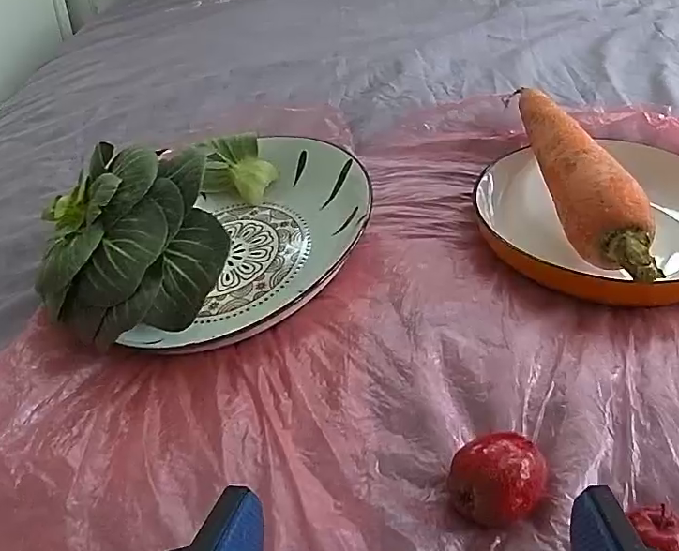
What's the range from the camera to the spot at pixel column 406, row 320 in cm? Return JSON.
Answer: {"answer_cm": 27.4}
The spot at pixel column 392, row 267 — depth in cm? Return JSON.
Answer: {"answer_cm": 31.2}
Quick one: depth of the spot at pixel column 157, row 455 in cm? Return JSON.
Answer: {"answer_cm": 22.3}
